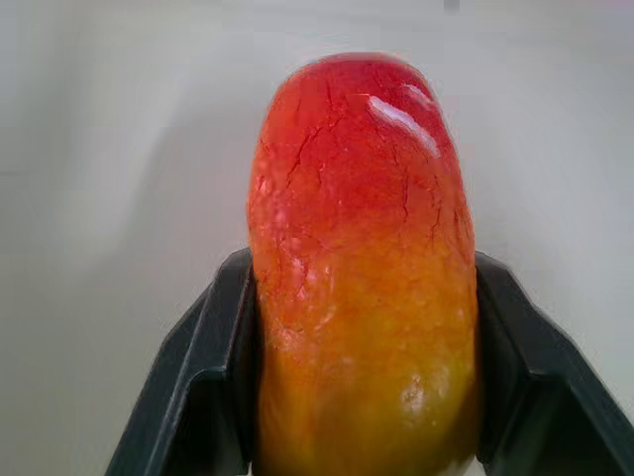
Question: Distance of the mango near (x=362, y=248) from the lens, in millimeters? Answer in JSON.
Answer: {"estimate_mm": 61}

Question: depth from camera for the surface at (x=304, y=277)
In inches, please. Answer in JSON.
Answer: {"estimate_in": 2.4}

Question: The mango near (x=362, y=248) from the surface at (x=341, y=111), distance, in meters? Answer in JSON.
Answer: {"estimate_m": 0.027}

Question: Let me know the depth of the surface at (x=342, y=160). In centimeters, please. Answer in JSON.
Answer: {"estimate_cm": 6.6}

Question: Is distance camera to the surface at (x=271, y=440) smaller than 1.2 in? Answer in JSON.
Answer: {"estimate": false}

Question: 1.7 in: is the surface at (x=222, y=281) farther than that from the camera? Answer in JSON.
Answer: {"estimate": true}

